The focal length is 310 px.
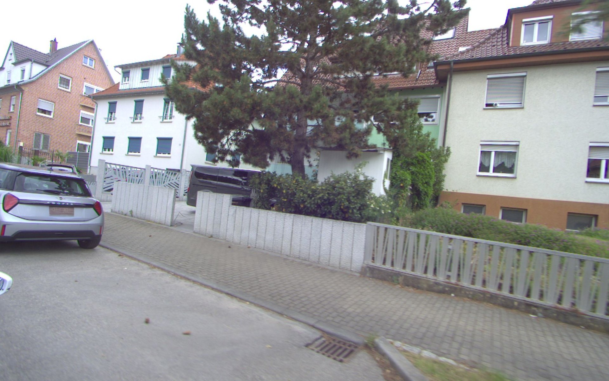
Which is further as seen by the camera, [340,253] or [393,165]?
[393,165]

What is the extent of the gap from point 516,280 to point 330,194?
4.06 m

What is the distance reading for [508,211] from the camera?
13.5m

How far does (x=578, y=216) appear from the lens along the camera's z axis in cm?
1246

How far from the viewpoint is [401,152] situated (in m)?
9.12

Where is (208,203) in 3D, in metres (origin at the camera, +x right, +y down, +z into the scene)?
(-2.74, 0.11, 8.85)

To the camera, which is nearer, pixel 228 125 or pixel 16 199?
pixel 16 199

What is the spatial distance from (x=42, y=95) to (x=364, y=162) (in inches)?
1403

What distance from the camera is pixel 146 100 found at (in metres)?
24.3

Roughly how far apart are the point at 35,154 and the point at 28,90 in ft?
18.5

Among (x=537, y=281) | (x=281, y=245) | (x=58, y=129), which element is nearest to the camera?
(x=537, y=281)

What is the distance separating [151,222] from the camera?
9954 millimetres

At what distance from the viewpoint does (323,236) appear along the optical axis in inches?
276

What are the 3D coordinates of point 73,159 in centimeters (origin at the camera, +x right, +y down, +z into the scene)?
(-2125, -346, 2857)

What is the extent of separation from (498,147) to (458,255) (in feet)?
34.3

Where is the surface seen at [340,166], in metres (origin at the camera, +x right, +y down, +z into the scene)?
(0.99, -0.90, 8.91)

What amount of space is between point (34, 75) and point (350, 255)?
37.6 metres

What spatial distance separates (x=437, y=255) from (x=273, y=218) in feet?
12.5

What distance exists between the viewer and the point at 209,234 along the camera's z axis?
28.7 feet

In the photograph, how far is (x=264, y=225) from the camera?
7830 millimetres

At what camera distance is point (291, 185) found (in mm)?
7980

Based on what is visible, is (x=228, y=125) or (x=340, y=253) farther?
(x=228, y=125)

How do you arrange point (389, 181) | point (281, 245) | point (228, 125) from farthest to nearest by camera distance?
point (389, 181) → point (228, 125) → point (281, 245)
